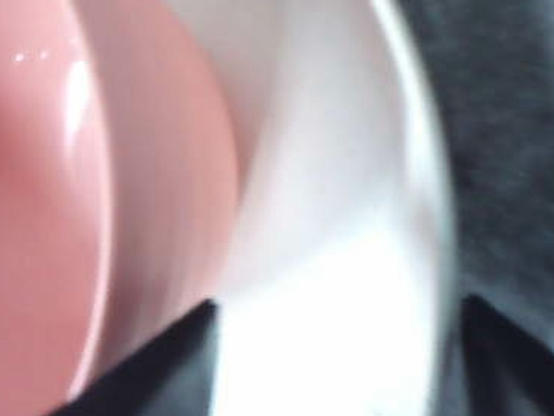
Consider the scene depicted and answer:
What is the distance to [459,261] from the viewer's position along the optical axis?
14.1 centimetres

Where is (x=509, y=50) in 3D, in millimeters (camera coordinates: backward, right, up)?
(-129, 45, 31)

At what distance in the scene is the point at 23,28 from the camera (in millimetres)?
193

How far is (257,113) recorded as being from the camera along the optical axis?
0.533 feet

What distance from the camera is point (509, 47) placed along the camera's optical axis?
12.9 cm

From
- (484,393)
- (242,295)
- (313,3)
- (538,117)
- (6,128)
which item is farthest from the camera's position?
(6,128)

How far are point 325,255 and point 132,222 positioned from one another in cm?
4.8

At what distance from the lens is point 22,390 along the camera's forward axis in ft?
0.585

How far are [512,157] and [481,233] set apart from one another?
0.66 inches

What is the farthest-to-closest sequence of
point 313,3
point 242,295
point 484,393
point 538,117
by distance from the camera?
point 242,295 → point 313,3 → point 538,117 → point 484,393

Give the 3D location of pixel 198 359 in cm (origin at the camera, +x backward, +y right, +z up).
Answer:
(-10.9, -1.2, -2.3)

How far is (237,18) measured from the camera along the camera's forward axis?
0.533 ft

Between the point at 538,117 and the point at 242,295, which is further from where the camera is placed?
the point at 242,295

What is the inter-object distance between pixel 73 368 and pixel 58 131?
6.8 cm

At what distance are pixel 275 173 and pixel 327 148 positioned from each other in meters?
0.016

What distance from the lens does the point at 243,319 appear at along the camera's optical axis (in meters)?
0.172

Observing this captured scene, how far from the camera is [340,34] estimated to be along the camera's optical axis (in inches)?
5.67

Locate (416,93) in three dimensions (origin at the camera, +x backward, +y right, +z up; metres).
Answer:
(-0.128, 0.027, 0.022)

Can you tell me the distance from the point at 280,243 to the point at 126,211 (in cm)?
4.9

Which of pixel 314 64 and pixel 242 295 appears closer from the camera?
pixel 314 64

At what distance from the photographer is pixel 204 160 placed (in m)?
0.152

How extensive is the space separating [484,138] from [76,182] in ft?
0.405
